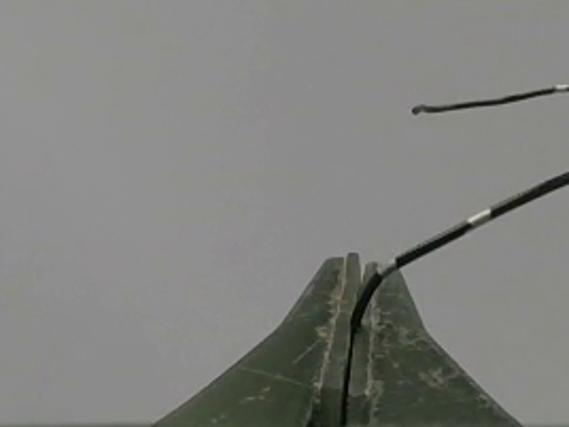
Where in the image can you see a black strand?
(561, 181)

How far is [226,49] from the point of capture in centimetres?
43.8

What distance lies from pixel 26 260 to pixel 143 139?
10.4 centimetres

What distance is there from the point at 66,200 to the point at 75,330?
0.269 ft

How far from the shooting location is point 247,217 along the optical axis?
0.471 metres

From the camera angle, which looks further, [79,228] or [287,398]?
[79,228]

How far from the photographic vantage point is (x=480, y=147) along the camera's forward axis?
17.43 inches

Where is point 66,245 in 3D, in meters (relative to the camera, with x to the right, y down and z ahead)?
(-0.121, 0.018, 0.490)

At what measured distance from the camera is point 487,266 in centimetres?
47.1

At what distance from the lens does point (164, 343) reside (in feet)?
1.665

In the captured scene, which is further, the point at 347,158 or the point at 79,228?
the point at 79,228

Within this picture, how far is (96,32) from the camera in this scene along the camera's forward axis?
0.443 meters

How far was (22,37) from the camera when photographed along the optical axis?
44.9 cm

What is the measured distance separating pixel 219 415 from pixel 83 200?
0.410 meters

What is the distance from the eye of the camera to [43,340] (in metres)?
0.517

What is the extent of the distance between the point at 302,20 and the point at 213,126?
0.075 meters

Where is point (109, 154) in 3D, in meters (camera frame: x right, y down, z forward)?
(-0.093, -0.033, 0.466)

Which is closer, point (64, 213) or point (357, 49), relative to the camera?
point (357, 49)
